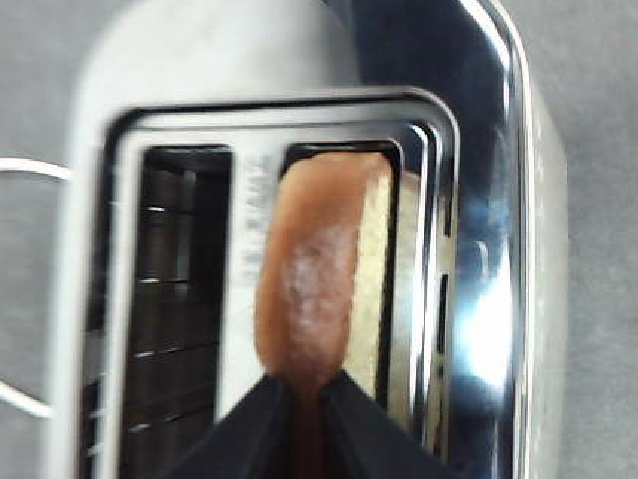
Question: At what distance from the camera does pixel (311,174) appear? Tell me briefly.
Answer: Close to 13.0 cm.

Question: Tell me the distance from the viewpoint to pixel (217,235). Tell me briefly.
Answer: Close to 26.1 cm.

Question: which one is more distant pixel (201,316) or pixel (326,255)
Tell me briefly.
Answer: Looks like pixel (201,316).

